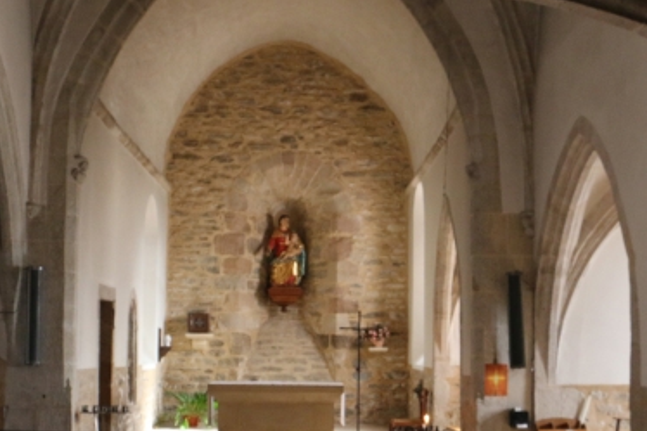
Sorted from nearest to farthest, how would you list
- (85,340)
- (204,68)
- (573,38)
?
(573,38) → (85,340) → (204,68)

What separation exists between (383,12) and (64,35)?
4.40m

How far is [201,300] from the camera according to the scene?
1661cm

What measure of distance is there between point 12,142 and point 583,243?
553cm

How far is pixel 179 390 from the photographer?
16.2 meters

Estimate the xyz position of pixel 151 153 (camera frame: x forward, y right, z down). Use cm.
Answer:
(1497, -236, -85)

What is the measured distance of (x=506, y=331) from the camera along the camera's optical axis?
1027 cm

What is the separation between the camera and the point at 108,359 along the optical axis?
11983 mm

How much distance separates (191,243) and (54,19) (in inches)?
268

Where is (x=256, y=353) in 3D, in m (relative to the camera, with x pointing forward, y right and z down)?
(16.61, -1.02, 2.12)

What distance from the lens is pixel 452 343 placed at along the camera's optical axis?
13977 millimetres

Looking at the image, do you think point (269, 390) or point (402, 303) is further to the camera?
point (402, 303)

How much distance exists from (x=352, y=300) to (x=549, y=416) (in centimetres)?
661

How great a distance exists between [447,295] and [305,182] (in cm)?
385

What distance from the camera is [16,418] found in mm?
9968

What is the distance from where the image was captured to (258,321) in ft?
54.7

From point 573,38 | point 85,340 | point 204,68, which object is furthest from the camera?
point 204,68

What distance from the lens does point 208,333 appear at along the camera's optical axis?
16450mm

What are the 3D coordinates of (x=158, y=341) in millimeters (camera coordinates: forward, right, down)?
(15517, -2370, 1811)

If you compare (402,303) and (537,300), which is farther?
(402,303)

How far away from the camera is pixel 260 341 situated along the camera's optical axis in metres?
16.7

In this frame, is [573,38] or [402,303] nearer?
[573,38]

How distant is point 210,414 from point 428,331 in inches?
128
